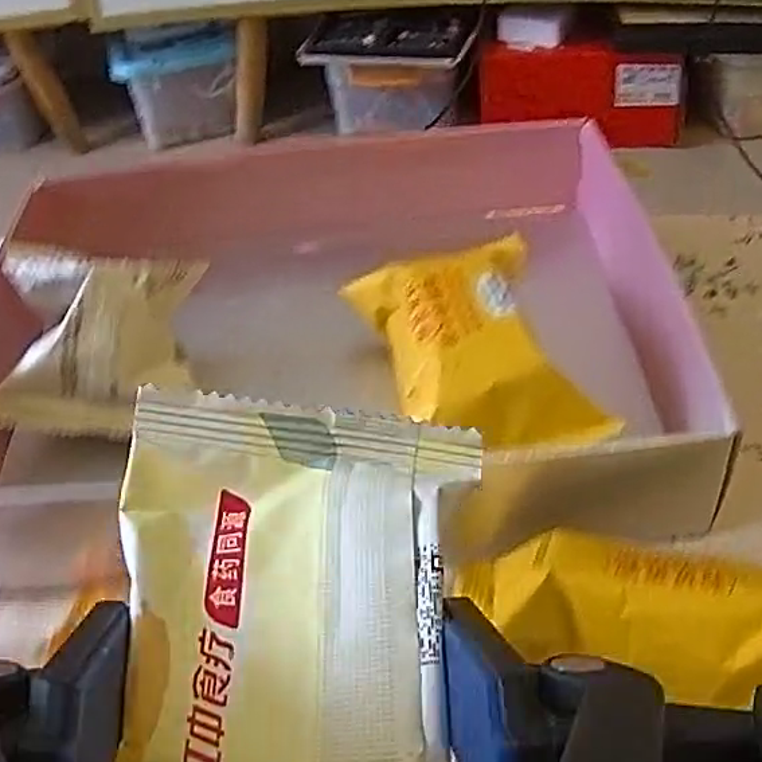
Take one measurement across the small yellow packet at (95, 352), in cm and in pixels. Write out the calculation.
Actual size ≈ 6.2 cm
Endpoints: (88, 433), (104, 259)
Apparent size = √((104 - 88)² + (433 - 259)²) = 175 px
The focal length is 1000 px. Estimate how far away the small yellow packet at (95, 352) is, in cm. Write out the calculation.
Distance = focal length · actual size / apparent size = 1000 · 6.2 / 175 = 35.4 cm
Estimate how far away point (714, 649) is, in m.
0.222
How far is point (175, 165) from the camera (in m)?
0.430
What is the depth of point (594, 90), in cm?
103.1
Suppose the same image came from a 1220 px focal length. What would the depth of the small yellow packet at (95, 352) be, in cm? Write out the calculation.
Distance = focal length · actual size / apparent size = 1220 · 6.2 / 175 = 43.2 cm
